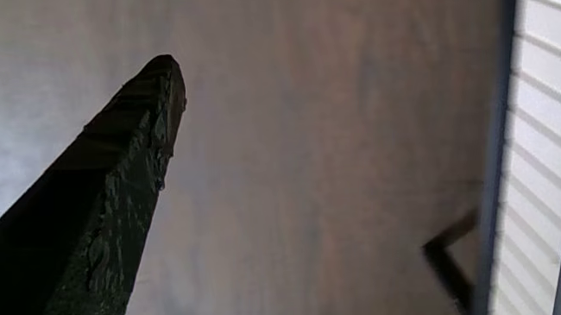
**Question:** how far away is the spot at (x=393, y=72) from the camera in this shot
In centimetres, please.
**Answer:** Approx. 40.1 cm.

**Question:** does the spot at (x=341, y=165) sit further than 100 cm away from the lens
(yes/no)
**Answer:** No.

**Question:** Please estimate how far the spot at (x=247, y=66) lies from the spot at (x=291, y=273). In centimetres, please.
**Answer:** Approx. 18.4 cm.

**Question:** What's the camera's distance to the spot at (x=230, y=43)? In centimetres, please.
**Answer:** Approx. 37.5 cm.

**Question:** is the camera less than 20 cm away from the spot at (x=514, y=220)
(yes/no)
**Answer:** No.

**Question:** How much is the distance from the spot at (x=341, y=165) to the spot at (x=230, y=43)? In centimetres, please.
**Answer:** Approx. 12.9 cm.

**Question:** Relative to the camera, is the spot at (x=407, y=3) nearer than the spot at (x=291, y=273)? (yes/no)
**Answer:** Yes.

